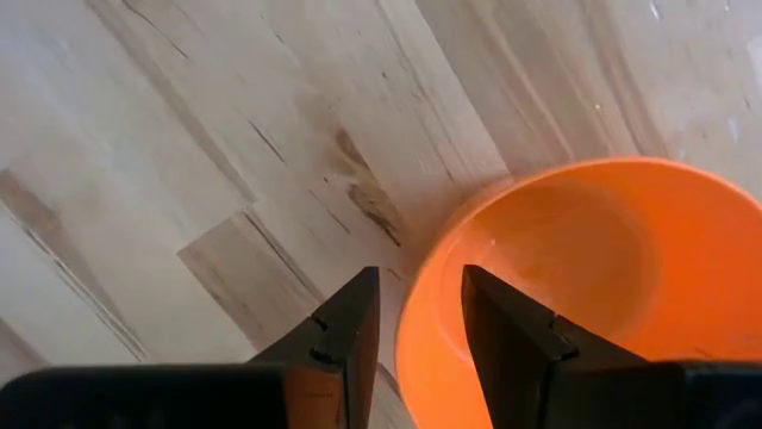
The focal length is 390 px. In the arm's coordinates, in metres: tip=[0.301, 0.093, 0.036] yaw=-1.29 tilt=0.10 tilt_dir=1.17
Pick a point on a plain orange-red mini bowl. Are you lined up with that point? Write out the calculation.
Plain orange-red mini bowl: at (623, 237)
Going straight down, the gripper lands at: (424, 228)
Gap right in the picture ≈ 0.079 m
Gap up in the picture ≈ -0.002 m
Picture right, in the arm's axes = (cos(yaw), sin(yaw)) = (cos(-1.29), sin(-1.29)) = (0.277, -0.961)
Picture up, in the arm's axes = (-sin(yaw), cos(yaw)) = (0.961, 0.277)
Move = gap right · picture right + gap up · picture up = 0.079 · (0.277, -0.961) + (-0.002) · (0.961, 0.277) = (0.020, -0.076) m
Target = tip + move = (0.301, 0.093) + (0.020, -0.076) = (0.321, 0.017) m
Distance to move = √(0.020² + (-0.076)²) = 0.079 m
Lined up (within 0.02 m)? 0.079 ≥ 0.02, so no
